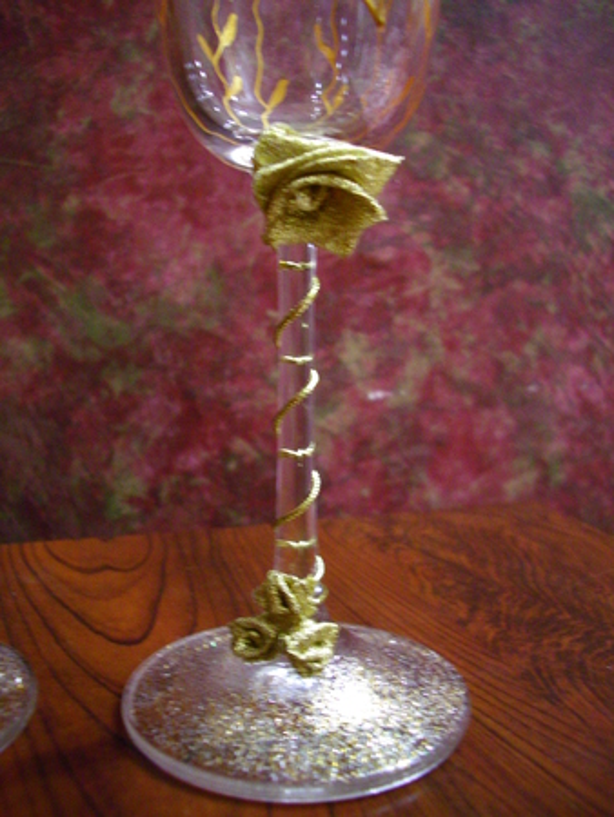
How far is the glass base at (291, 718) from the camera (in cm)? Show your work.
Edge pixels: (121, 718), (470, 711)
Real span ≈ 7.8 cm
Apparent span = √((470 - 121)² + (718 - 711)²) = 349 px
Focal length ≈ 830 px
Depth = focal length · real span / apparent span = 830 · 7.8 / 349 = 18.6 cm
